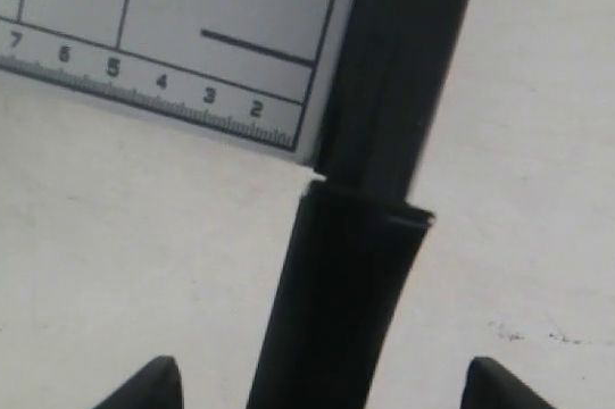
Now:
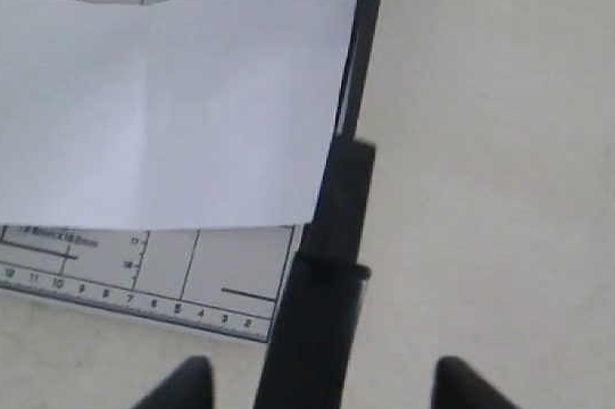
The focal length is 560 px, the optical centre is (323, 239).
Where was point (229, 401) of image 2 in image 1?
[234, 235]
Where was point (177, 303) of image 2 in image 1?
[113, 57]
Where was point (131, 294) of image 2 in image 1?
[17, 31]
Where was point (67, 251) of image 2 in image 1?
out of view
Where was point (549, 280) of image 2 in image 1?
out of view
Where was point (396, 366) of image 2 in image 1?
[523, 196]
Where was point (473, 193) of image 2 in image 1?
out of view
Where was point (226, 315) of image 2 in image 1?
[213, 88]
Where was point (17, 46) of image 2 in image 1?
out of view
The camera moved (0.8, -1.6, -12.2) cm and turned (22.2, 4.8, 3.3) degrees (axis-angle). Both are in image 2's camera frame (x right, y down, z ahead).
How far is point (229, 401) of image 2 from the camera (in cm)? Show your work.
Same point in image 1: (234, 235)
Lens distortion: small
Corrected for the turn = (234, 235) rotated by (-22.2, -4.8, -3.3) degrees = (182, 472)
Disparity in y = 472 - 401 = 71 px
Pixels from centre = 472 - 239 = 233 px
Depth = (focal length * move down - pixels from centre * move ahead) / disparity = (560 * (-1.6) - 233 * (-12.2)) / 71 = (-896 - (-2842.6)) / 71 = 1946.6 / 71 = 27.4 cm
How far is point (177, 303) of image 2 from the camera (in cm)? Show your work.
Same point in image 1: (113, 57)
Lens distortion: small
Corrected for the turn = (113, 57) rotated by (-22.2, -4.8, -3.3) degrees = (64, 291)
Disparity in x = 64 - 177 = -113 px
Pixels from centre = 64 - 323 = -259 px
Depth = (focal length * move right - pixels from centre * move ahead) / disparity = (560 * 0.8 - (-259) * (-12.2)) / (-113) = (448 - 3159.8) / (-113) = -2711.8 / (-113) = 24.0 cm
